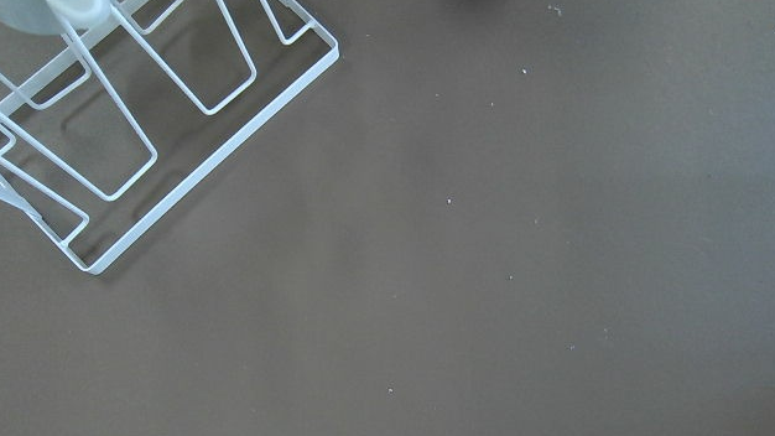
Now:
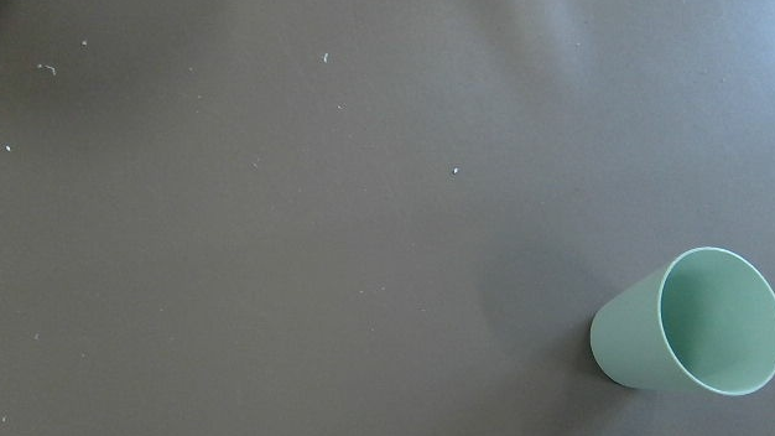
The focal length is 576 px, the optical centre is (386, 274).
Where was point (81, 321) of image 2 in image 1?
[568, 216]
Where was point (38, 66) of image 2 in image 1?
[549, 7]
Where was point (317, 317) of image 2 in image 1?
[750, 251]
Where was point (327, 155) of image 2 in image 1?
[773, 114]
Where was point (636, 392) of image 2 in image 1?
out of view
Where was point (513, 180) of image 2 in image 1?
out of view
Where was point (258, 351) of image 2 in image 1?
[699, 268]
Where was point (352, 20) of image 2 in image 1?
out of view
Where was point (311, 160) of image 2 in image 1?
[758, 116]
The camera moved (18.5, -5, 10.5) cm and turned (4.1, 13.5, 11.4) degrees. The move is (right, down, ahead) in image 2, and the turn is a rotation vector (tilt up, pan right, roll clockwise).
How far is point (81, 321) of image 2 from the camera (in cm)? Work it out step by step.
Same point in image 1: (568, 216)
Lens distortion: small
Without the rotation = (568, 216) rotated by (-4.1, -13.5, -11.4) degrees = (417, 239)
Parallax in x = 417 − 81 = 336 px
Pixels from centre = 417 − 386 = 31 px
Depth = (focal length × move right − pixels from centre × move ahead) ÷ parallax = (576 × 18.5 − 31 × 10.5) ÷ 336 = (10656 − 325.5) ÷ 336 = 10330.5 ÷ 336 = 30.7 cm
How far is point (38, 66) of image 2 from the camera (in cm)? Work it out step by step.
Same point in image 1: (549, 7)
Lens distortion: small
Without the rotation = (549, 7) rotated by (-4.1, -13.5, -11.4) degrees = (359, 50)
Parallax in x = 359 − 38 = 321 px
Pixels from centre = 359 − 386 = -27 px
Depth = (focal length × move right − pixels from centre × move ahead) ÷ parallax = (576 × 18.5 − (-27) × 10.5) ÷ 321 = (10656 − (-283.5)) ÷ 321 = 10939.5 ÷ 321 = 34.1 cm
